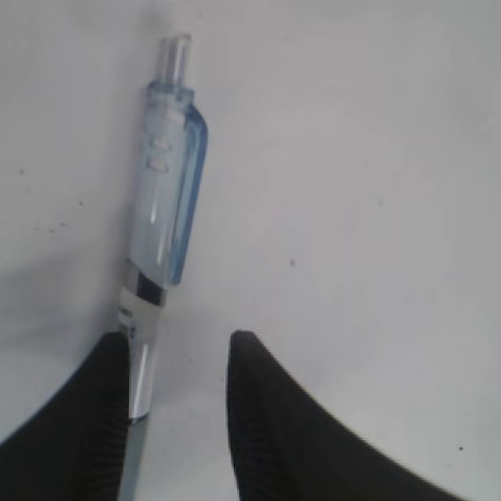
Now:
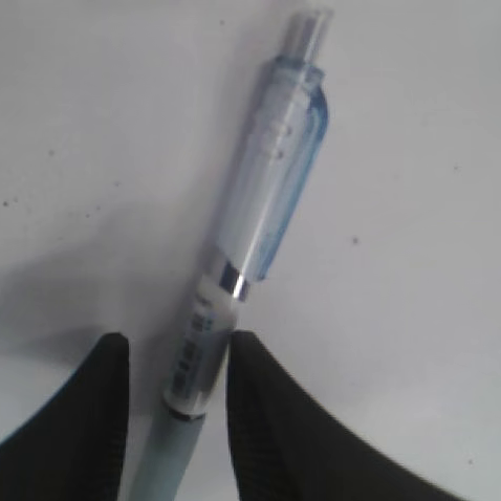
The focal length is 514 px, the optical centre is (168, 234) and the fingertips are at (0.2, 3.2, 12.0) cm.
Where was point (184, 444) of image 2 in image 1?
[132, 447]
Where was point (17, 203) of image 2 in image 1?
out of view
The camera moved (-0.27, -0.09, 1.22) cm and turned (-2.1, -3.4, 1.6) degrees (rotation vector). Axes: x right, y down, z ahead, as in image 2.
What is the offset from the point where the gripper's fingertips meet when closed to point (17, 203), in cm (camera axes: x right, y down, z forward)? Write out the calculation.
Match in image 1: out of view, so can't triangulate
Depth by eye ≈ 11.4 cm
Right of the camera = (x - centre x) * depth / focal length = (17 - 168) * 11.4 / 514 = -3.3 cm
Down from the camera = (y - centre y) * depth / focal length = (203 - 234) * 11.4 / 514 = -0.7 cm
Offset = (right, down, depth) - fingertips = (-3.3, -0.7, 11.4) - (0.2, 3.2, 12.0) = (-3.5, -3.9, -0.6) cm
Between the fingers? no
